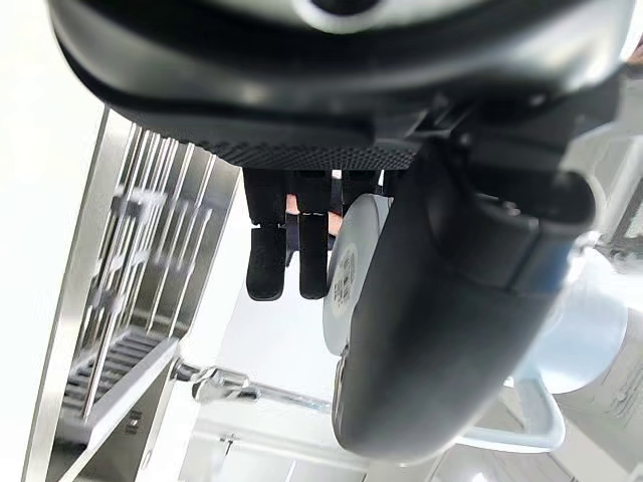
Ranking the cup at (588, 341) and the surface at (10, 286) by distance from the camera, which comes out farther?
The surface at (10, 286)
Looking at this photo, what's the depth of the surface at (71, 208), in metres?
0.168 metres
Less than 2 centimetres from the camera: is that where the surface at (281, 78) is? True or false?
False
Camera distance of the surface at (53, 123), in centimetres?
13.7 centimetres
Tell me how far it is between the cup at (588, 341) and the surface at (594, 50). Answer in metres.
0.121 metres
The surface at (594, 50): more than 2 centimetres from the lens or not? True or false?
True
